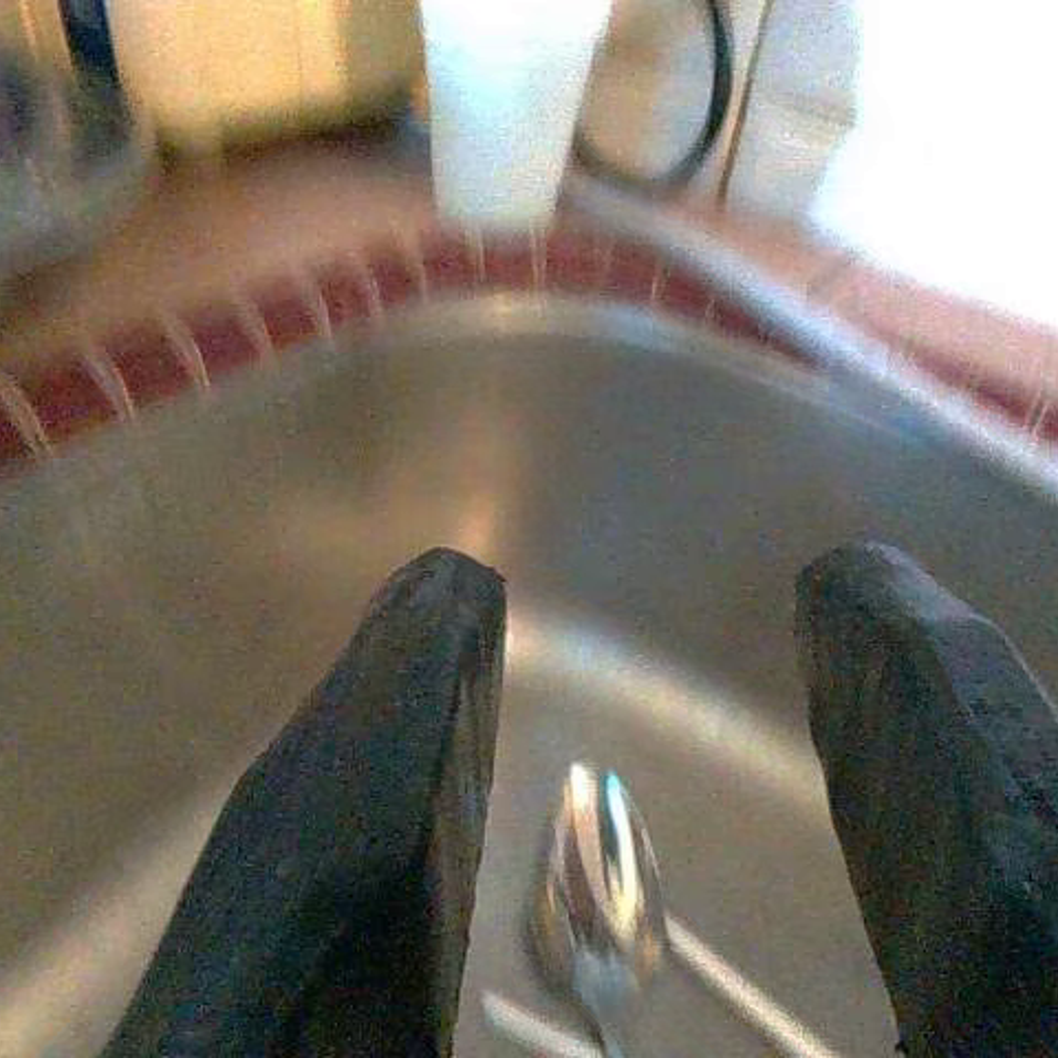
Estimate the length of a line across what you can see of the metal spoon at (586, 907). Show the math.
Physical size ≈ 4.0 cm
Opposite edges: (537, 896), (663, 926)
Size in the image = √((663 − 537)² + (926 − 896)²) = 130 px
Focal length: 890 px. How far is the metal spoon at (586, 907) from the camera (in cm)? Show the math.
Depth = focal length × physical size / size in the image = 890 × 4.0 / 130 = 27.4 cm
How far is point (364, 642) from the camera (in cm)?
7.7
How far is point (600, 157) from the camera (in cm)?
31.6
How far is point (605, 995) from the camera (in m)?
0.252
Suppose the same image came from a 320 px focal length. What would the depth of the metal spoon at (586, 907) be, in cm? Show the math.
Depth = focal length × physical size / size in the image = 320 × 4.0 / 130 = 9.8 cm
